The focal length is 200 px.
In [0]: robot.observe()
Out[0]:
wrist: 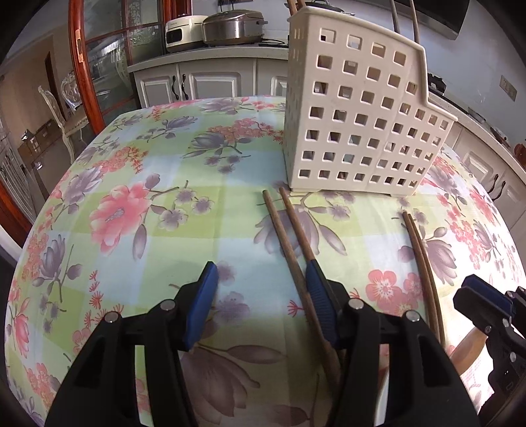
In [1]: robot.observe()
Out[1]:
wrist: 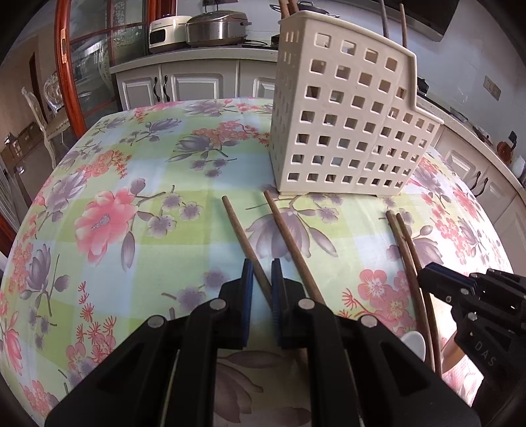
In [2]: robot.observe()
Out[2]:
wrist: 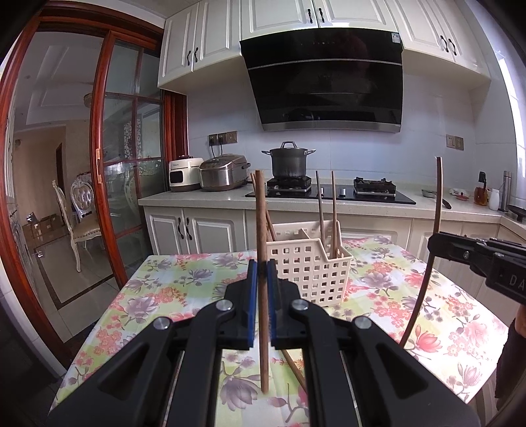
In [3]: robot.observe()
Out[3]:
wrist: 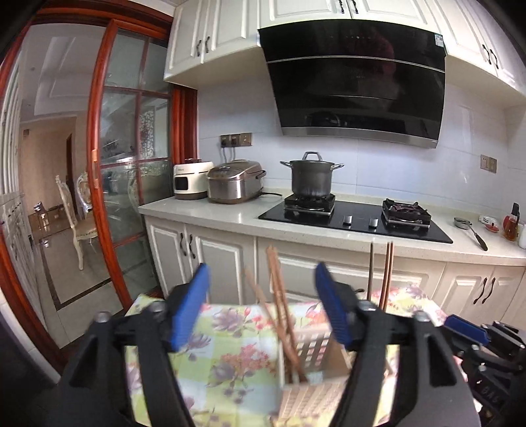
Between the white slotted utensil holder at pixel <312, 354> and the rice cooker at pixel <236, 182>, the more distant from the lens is the rice cooker.
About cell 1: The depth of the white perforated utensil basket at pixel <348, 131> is 13.0 centimeters.
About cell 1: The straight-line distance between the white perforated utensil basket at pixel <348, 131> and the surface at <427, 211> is 16.8 centimeters.
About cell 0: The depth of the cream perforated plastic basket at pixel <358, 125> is 12.2 centimeters.
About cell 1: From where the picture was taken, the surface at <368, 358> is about 4.8 centimeters away.
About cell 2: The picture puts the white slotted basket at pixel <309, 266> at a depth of 30.8 centimeters.
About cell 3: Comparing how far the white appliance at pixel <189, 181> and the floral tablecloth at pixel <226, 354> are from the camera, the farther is the white appliance.
